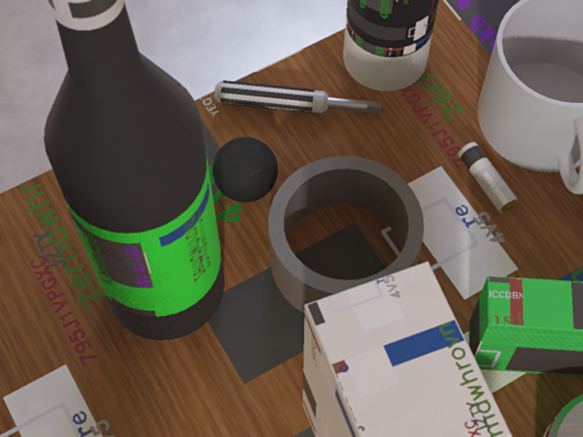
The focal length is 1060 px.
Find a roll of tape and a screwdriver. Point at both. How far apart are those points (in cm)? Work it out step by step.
Roll of tape: at (340, 189), depth ~ 68.3 cm
Screwdriver: at (287, 98), depth ~ 72.3 cm
Difference in the image plane ~ 7.2 cm
Depth difference = 72.3 - 68.3 = 4.0 cm
Straight-line distance = sqrt(difference in the image plane**2 + depth difference**2) = sqrt(7.2**2 + 4.0**2) = 8.2 cm
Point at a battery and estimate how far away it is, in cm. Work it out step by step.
Pixel: (487, 177)
Edges: (465, 145), (509, 207)
Span in pixels = sqrt((509 - 465)**2 + (207 - 145)**2) = 76 px
Physical span ~ 5.2 cm
Depth = focal length * physical span / span in pixels = 1060 * 5.2 / 76 = 72.5 cm
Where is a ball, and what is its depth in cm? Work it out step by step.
Pixel: (245, 169)
Edges: (245, 137), (245, 201)
Span in pixels = 201 - 137 = 64 px
Physical span ~ 4.1 cm
Depth = focal length * physical span / span in pixels = 1060 * 4.1 / 64 = 67.9 cm
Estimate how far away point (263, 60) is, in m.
1.73
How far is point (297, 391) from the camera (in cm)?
64.4
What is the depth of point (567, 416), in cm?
60.0
